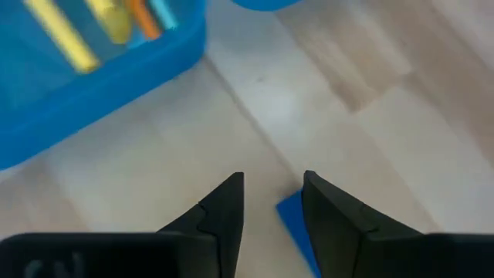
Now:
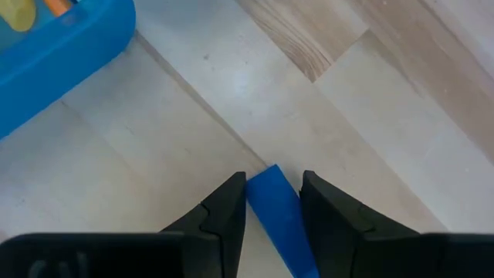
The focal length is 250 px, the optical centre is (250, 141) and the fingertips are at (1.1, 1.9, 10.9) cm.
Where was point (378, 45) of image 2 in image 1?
[420, 87]
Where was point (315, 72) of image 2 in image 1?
[355, 103]
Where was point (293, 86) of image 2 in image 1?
[332, 112]
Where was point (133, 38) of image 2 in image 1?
[201, 58]
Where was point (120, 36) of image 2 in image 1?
[190, 57]
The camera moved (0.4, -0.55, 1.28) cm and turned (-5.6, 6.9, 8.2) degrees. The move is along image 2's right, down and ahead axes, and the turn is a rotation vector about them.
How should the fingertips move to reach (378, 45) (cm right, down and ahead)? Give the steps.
Same point in image 1: (420, 87)
Lens distortion: small
Without the rotation = (420, 87) rotated by (5.6, -6.9, -8.2) degrees = (373, 45)
Parallax in x = 373 - 378 = -5 px, too small to triangulate
Depth ≈ 12.6 cm
Right of the camera = (x - centre x) · depth / focal length = (378 - 250) · 12.6 / 250 = 6.5 cm
Down from the camera = (y - centre y) · depth / focal length = (45 - 141) · 12.6 / 250 = -4.8 cm
From the fingertips = (right, down, depth) - fingertips = (6.5, -4.8, 12.6) - (1.1, 1.9, 10.9) = (5.4, -6.7, 1.7) cm
If I closed now, would that point be between the fingertips? no
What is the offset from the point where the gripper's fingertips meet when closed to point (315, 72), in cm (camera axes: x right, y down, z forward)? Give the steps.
Same point in image 1: (355, 103)
Lens distortion: small
Without the rotation = (355, 103) rotated by (5.6, -6.9, -8.2) degrees = (315, 67)
Parallax in y = 67 - 72 = -5 px, too small to triangulate
Depth ≈ 12.1 cm
Right of the camera = (x - centre x) · depth / focal length = (315 - 250) · 12.1 / 250 = 3.1 cm
Down from the camera = (y - centre y) · depth / focal length = (72 - 141) · 12.1 / 250 = -3.3 cm
From the fingertips = (right, down, depth) - fingertips = (3.1, -3.3, 12.1) - (1.1, 1.9, 10.9) = (2.0, -5.2, 1.2) cm
If I closed now, would that point be between the fingertips? no
